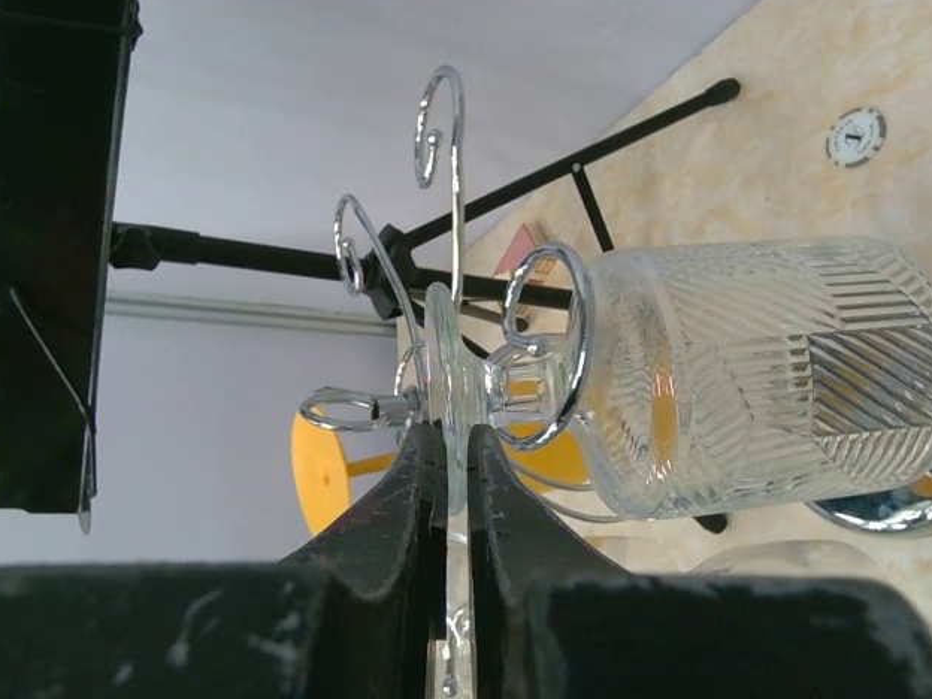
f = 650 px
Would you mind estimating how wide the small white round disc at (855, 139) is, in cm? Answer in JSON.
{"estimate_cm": 3.6}
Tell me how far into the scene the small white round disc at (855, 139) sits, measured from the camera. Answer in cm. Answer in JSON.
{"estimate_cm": 43.8}
